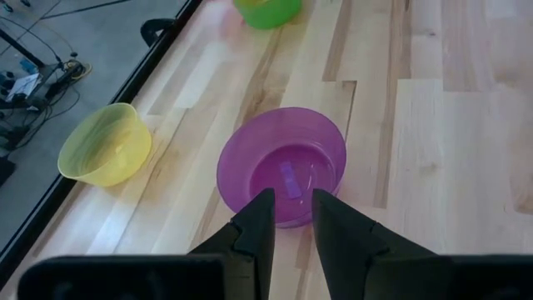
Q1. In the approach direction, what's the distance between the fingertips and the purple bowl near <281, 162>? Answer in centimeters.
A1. ~17.5 cm.

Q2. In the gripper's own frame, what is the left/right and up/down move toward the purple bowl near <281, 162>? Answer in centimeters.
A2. Right 0.3 cm and down 5.4 cm.

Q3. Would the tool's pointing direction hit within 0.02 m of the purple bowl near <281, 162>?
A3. Nope.

